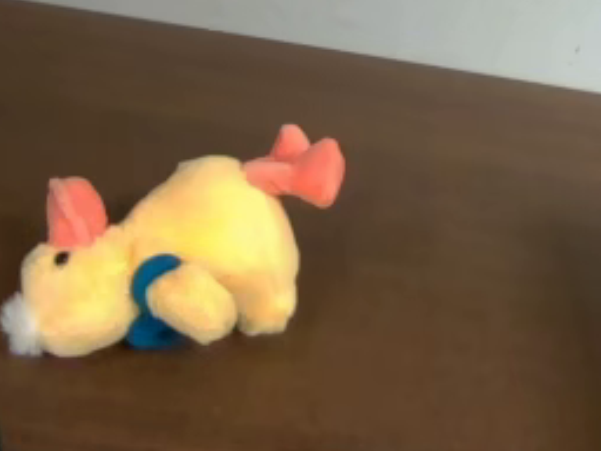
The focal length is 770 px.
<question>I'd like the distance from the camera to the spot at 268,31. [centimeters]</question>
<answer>roughly 61.9 cm</answer>
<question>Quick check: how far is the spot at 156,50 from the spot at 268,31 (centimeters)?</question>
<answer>roughly 9.5 cm</answer>
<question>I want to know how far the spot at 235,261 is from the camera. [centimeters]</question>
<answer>roughly 31.3 cm</answer>
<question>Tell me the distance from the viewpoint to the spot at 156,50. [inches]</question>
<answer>roughly 22.9 in</answer>
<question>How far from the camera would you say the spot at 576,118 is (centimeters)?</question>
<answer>roughly 56.1 cm</answer>
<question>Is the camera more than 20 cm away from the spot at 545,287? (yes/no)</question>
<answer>yes</answer>
